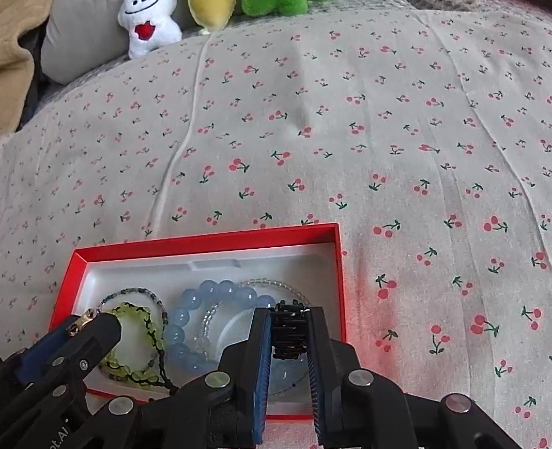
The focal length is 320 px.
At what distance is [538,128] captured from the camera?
220mm

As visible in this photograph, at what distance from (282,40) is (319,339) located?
1.171 ft

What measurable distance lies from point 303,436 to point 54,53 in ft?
3.013

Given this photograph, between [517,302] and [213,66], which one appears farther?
[213,66]

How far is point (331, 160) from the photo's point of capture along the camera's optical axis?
238mm

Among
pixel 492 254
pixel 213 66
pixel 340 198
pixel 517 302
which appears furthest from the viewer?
pixel 213 66

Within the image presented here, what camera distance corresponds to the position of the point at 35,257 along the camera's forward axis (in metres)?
0.281

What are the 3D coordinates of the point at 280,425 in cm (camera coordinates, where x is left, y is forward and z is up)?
(-0.1, 15.0, -11.0)

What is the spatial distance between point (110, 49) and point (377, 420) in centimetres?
81.2

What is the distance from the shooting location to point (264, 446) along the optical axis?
0.142 meters

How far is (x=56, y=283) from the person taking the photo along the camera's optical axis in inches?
9.63

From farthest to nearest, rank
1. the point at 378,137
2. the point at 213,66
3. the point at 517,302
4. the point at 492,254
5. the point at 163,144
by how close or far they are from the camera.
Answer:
the point at 213,66
the point at 163,144
the point at 378,137
the point at 492,254
the point at 517,302

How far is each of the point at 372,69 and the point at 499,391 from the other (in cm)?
31.3

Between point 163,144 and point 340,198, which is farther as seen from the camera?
point 163,144

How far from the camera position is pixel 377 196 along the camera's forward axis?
217mm

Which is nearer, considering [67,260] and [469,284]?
[469,284]

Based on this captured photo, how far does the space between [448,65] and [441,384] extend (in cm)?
31.6

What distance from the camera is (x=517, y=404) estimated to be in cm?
11.2

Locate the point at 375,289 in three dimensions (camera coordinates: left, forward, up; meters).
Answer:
(-0.060, 0.182, -0.039)

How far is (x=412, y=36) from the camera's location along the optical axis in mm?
306

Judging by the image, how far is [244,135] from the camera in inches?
11.36

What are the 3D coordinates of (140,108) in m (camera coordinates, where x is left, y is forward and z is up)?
(0.175, 0.363, 0.149)

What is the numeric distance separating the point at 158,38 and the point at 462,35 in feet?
1.666
